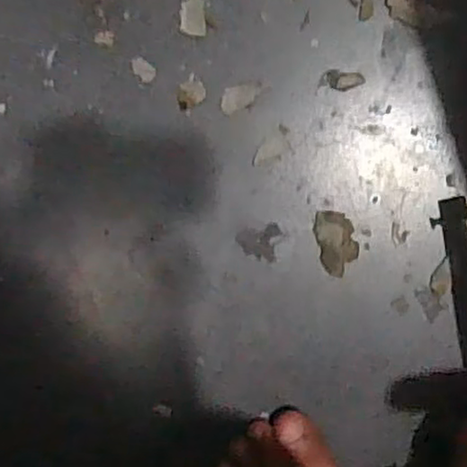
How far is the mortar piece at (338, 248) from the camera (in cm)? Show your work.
Edges: (326, 210), (341, 277)
Real size ~ 4.8 cm
Apparent size = sqrt((341 - 326)**2 + (277 - 210)**2) = 69 px
Focal length ~ 670 px
Depth = focal length * real size / apparent size = 670 * 4.8 / 69 = 46.6 cm
